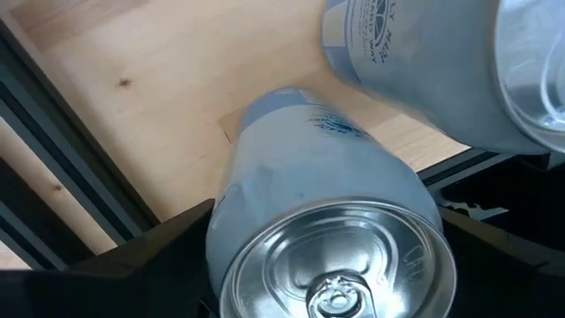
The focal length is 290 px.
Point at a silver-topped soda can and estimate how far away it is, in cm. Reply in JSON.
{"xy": [328, 248], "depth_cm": 6.7}
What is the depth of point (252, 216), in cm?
6.5
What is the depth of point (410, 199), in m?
0.067
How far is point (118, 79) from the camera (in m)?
0.167
